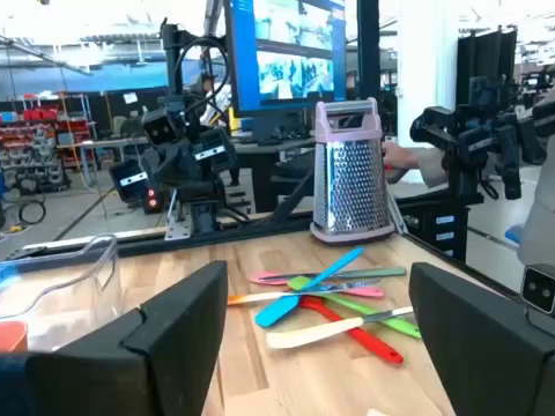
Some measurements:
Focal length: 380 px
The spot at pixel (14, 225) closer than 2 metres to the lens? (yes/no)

no

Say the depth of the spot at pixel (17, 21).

3.56 metres

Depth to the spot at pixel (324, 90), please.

1.15 metres

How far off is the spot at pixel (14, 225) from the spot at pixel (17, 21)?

2.04 metres

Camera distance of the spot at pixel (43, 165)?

3.60 metres

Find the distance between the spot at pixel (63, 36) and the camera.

3.67 metres

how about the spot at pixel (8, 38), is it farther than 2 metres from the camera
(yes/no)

yes

